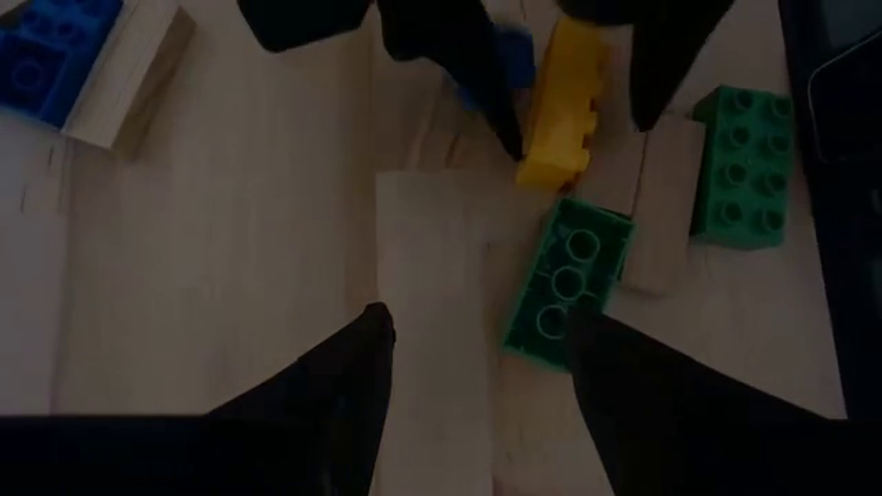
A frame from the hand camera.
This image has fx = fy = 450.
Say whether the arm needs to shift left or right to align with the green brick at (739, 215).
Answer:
It's right for the green brick at (739, 215).
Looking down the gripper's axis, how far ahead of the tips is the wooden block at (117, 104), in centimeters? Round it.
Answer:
10 centimeters more.
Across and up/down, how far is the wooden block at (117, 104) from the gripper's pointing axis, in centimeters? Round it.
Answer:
Shift 15 centimeters left and 5 centimeters up.
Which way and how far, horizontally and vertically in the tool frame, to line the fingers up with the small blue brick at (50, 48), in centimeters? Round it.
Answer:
You'd move 18 centimeters left and 7 centimeters up.
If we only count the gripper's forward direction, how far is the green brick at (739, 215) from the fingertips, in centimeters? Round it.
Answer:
8 centimeters more.
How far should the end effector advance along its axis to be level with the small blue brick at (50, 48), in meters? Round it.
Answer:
Approximately 0.11 meters.
